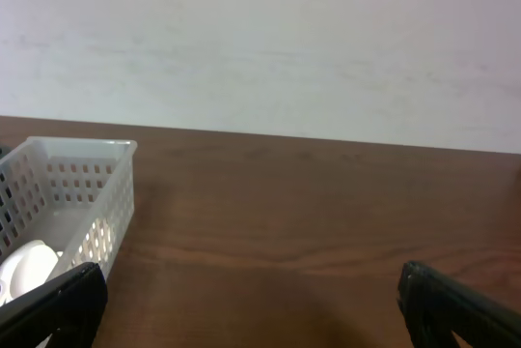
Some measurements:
Input: How far is it, along the gripper's heading, from the fingertips to the white basket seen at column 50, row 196 in inches? Leave out the unit.
Output: 10.0
Input: Does the white basket lie on the left-hand or right-hand side of the gripper?
Output: left
